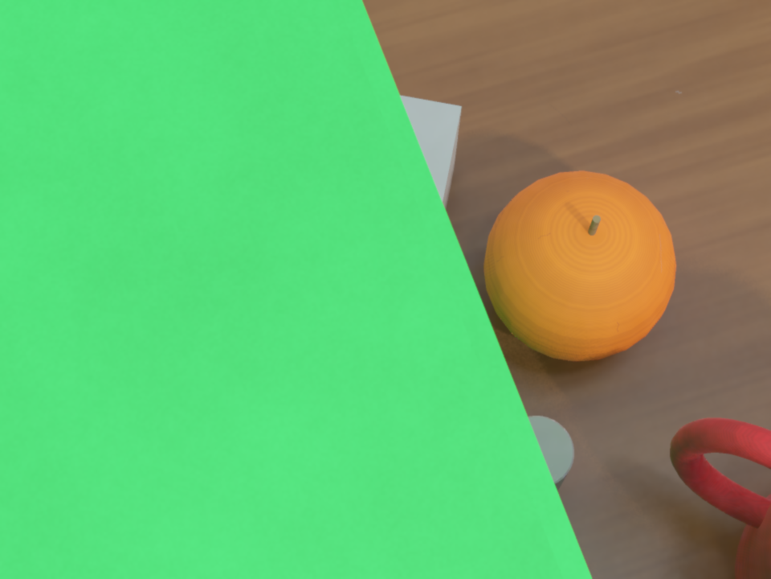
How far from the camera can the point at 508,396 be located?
21.5 centimetres

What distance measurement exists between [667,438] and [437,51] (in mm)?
166

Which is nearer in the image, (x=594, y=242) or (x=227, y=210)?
(x=227, y=210)

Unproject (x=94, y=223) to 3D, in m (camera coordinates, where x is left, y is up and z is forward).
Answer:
(0.047, 0.011, 0.225)

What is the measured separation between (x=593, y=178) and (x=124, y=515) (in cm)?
26.9

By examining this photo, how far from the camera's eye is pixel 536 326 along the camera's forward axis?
44.0 cm

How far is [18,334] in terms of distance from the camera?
21.8 centimetres

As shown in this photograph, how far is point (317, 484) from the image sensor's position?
21.0 centimetres

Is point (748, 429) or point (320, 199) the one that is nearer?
point (320, 199)

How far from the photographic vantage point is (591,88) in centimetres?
51.4

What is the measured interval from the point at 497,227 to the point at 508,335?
1.86 inches

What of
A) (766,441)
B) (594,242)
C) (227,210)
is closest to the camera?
(227,210)

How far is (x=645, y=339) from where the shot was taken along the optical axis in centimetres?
48.0

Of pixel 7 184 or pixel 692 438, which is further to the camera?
pixel 692 438

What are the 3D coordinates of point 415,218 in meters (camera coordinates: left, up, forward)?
(-0.005, 0.011, 0.225)

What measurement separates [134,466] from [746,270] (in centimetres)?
32.5

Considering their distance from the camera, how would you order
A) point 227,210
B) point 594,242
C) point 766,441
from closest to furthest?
1. point 227,210
2. point 766,441
3. point 594,242

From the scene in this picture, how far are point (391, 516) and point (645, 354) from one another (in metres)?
0.28

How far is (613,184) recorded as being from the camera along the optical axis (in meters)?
0.44

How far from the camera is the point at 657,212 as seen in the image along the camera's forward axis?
1.468 feet

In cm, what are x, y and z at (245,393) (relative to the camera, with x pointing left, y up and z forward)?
(2.2, -1.6, 21.5)

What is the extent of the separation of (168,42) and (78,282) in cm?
4.5

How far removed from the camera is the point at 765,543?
0.42m
